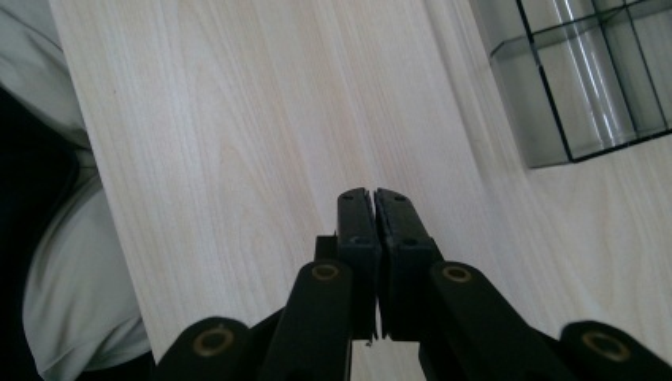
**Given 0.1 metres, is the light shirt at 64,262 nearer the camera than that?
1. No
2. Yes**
1

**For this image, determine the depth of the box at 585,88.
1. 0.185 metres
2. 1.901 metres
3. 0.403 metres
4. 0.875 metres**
1

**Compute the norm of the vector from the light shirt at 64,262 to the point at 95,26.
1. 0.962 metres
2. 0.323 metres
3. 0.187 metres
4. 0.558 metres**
3

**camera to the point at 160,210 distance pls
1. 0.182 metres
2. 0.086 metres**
1

